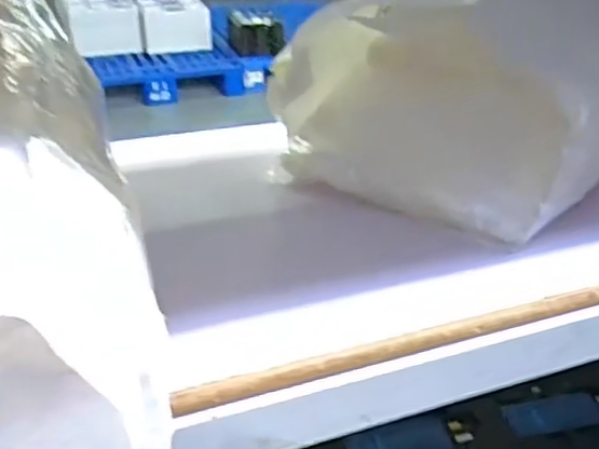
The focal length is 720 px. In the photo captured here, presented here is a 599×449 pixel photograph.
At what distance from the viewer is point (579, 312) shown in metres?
0.410

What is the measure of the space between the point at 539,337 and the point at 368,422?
117mm

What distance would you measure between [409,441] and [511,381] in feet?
0.678

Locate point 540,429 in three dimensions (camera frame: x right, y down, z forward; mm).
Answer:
(214, 182, 615)

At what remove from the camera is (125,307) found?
0.928 feet

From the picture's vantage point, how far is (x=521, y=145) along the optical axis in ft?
1.385

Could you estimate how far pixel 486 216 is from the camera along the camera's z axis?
0.439 m

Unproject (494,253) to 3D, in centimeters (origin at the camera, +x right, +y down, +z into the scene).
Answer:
(12.5, 1.8, 44.7)

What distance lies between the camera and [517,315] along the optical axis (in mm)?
396

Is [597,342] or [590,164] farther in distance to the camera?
[590,164]

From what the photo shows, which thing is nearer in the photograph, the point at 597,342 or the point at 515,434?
the point at 597,342

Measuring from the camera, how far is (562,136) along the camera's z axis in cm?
40.6

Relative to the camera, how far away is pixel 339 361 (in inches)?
14.19

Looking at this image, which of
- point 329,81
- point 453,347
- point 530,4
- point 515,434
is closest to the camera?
point 453,347

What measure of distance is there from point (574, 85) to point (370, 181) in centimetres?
14.5

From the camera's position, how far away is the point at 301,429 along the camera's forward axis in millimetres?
376

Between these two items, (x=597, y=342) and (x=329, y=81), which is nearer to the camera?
(x=597, y=342)

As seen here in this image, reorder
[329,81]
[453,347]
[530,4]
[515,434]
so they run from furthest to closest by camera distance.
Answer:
[515,434], [329,81], [530,4], [453,347]

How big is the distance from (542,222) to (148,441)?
0.269m

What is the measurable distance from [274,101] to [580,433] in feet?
1.276

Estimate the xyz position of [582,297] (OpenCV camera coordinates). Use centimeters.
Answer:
(16.8, 4.3, 41.0)

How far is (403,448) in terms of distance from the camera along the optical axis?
0.593 metres

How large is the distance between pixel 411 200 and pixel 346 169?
0.171ft
